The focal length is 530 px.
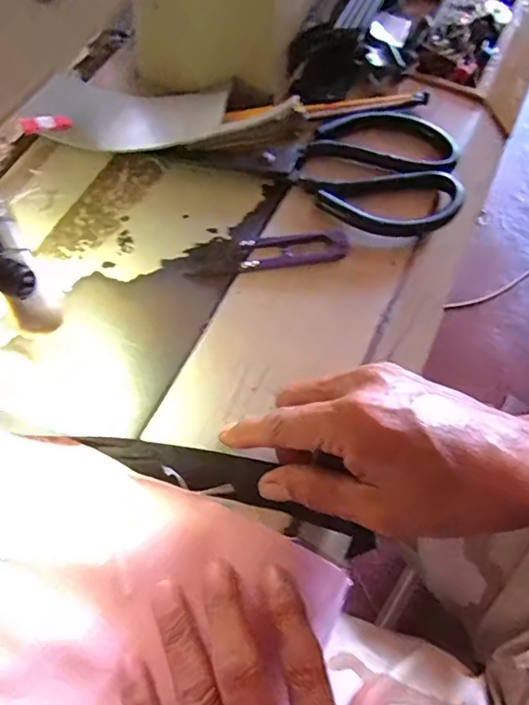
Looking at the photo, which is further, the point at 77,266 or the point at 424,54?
the point at 424,54

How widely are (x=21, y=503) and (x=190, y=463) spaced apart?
0.09 m

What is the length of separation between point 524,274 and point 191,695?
50.51 inches

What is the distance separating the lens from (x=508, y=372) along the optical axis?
3.824 ft

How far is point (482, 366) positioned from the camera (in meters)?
1.17

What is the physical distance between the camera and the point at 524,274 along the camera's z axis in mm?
1266

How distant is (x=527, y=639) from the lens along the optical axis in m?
0.39

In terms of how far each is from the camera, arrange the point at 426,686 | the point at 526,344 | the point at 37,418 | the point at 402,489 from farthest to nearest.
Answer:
the point at 526,344 → the point at 426,686 → the point at 37,418 → the point at 402,489

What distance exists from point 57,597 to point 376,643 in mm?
297

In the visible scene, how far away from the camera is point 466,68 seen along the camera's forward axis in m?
0.40

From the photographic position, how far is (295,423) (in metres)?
0.23

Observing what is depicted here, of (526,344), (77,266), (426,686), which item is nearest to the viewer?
(77,266)

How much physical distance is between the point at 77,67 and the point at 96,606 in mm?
381

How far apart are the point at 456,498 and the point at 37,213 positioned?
11.84 inches

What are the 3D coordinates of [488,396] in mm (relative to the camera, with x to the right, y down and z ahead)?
(487, 95, 1146)

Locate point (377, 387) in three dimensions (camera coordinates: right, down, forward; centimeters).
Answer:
(4.8, 1.5, 22.5)

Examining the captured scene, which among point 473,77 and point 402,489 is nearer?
point 402,489

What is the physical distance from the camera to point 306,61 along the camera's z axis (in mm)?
406

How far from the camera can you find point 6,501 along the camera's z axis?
263 millimetres

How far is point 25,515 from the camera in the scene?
260 mm

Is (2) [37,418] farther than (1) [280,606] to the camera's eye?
Yes

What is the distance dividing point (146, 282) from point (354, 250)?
13.1 centimetres

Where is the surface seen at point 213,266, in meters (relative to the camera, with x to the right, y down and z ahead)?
(-0.032, -0.054, 0.328)
